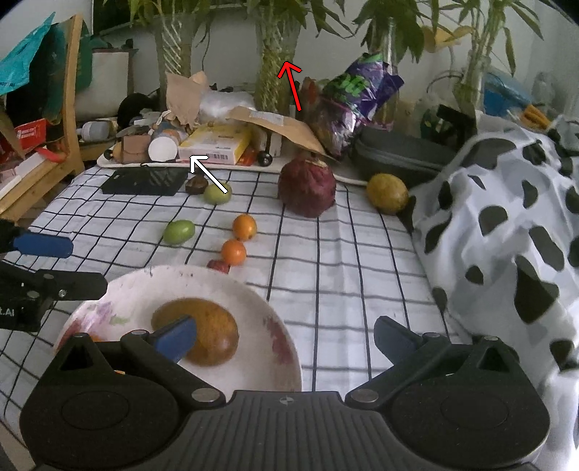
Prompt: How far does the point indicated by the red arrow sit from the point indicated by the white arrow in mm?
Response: Somewhere around 263 mm.

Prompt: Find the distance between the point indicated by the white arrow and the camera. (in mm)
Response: 433 mm or so.

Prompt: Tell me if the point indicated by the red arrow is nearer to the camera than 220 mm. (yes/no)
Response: no

